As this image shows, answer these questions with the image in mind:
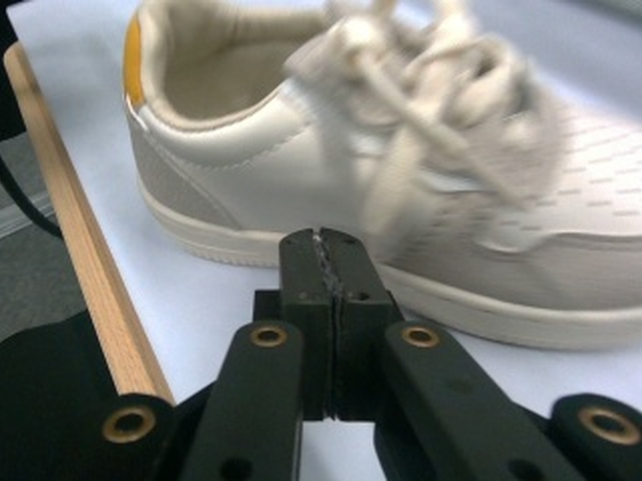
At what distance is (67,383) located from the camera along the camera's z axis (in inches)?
8.67

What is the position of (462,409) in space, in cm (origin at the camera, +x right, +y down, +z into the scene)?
(1.7, 2.0, 5.4)

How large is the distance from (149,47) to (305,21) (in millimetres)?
46

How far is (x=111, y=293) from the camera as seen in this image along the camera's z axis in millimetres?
145

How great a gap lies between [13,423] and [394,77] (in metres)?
0.24

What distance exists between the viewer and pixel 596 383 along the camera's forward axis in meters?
0.12

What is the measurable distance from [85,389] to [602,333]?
8.91 inches

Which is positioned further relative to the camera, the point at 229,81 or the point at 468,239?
the point at 229,81

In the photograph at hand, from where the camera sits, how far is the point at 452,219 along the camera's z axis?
9.6 cm

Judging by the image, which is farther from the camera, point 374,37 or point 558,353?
point 558,353

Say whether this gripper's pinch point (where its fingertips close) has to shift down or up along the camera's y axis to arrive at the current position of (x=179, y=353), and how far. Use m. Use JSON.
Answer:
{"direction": "down", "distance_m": 0.027}

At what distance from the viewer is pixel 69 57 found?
0.23m

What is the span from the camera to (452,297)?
0.11 metres

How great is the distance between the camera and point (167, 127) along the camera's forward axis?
0.311 ft

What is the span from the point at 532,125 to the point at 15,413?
0.844 feet

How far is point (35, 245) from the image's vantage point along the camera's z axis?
3.030 ft

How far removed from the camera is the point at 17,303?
83.4 cm

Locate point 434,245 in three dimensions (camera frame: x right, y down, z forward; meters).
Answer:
(0.025, 0.001, 0.101)

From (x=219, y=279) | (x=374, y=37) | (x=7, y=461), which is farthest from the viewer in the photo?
(x=7, y=461)

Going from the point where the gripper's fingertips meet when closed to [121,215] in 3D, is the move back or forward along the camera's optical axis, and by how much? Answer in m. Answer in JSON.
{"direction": "forward", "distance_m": 0.047}

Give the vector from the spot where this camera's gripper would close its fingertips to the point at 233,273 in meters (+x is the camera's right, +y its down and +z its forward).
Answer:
(-0.027, 0.004, 0.029)

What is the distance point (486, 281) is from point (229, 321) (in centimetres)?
7.3

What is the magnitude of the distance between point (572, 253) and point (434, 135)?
4.0cm

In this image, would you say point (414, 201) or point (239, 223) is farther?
point (239, 223)

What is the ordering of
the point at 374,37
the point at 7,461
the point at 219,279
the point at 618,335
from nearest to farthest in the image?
the point at 374,37
the point at 618,335
the point at 219,279
the point at 7,461

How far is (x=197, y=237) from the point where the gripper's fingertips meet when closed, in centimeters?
4.1

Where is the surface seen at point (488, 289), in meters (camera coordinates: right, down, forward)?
(0.039, 0.011, 0.106)
